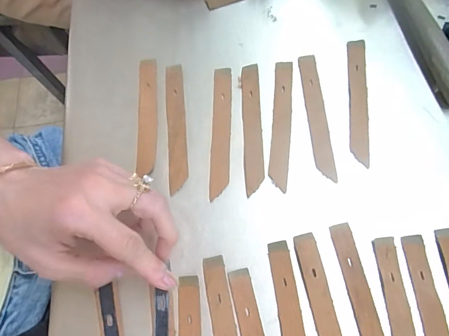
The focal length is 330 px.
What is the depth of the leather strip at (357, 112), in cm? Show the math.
Edge pixels: (356, 41), (360, 163)
True size ≈ 11.2 cm
Size in pixels = √((360 - 356)² + (163 - 41)²) = 122 px
Depth = focal length · true size / size in pixels = 330 · 11.2 / 122 = 30.3 cm
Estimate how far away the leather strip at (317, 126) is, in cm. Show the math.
Edge pixels: (305, 56), (327, 178)
True size ≈ 11.3 cm
Size in pixels = √((327 - 305)² + (178 - 56)²) = 124 px
Depth = focal length · true size / size in pixels = 330 · 11.3 / 124 = 30.1 cm
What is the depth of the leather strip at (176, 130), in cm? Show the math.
Edge pixels: (174, 66), (179, 190)
True size ≈ 11.4 cm
Size in pixels = √((179 - 174)² + (190 - 66)²) = 124 px
Depth = focal length · true size / size in pixels = 330 · 11.4 / 124 = 30.3 cm
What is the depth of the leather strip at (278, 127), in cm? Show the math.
Edge pixels: (285, 62), (277, 187)
True size ≈ 11.2 cm
Size in pixels = √((285 - 277)² + (187 - 62)²) = 125 px
Depth = focal length · true size / size in pixels = 330 · 11.2 / 125 = 29.6 cm
